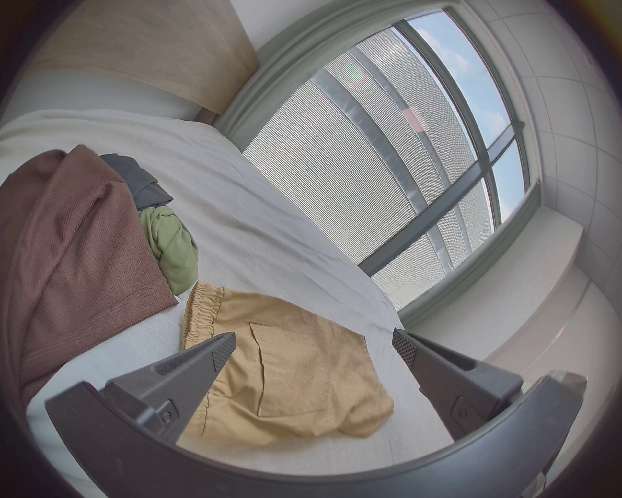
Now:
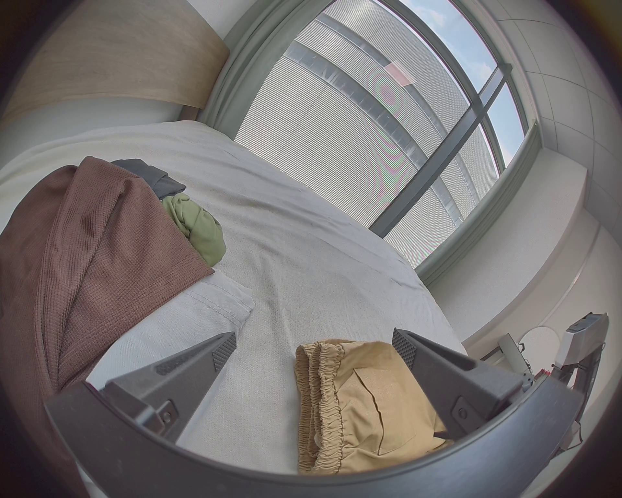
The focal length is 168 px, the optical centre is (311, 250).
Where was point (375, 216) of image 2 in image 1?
[366, 255]
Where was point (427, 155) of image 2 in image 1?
[427, 201]
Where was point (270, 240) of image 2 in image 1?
[249, 271]
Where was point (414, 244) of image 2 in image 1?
[401, 287]
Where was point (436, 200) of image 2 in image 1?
[429, 245]
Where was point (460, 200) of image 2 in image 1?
[452, 248]
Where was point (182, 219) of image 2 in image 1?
[156, 237]
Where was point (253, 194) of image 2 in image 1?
[245, 215]
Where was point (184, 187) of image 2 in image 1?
[170, 198]
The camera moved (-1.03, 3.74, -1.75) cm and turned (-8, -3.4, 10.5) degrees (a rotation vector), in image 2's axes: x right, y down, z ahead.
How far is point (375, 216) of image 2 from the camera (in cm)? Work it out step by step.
Same point in image 1: (366, 255)
Lens distortion: small
With the camera's turn undone = (366, 255) rotated by (8, 3.4, -10.5) degrees = (376, 220)
Disparity in y = 220 - 216 = 4 px, too small to triangulate
Depth by eye ≈ 144.4 cm
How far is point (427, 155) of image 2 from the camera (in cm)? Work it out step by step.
Same point in image 1: (427, 201)
Lens distortion: too large to triangulate
Depth by eye ≈ 113.4 cm
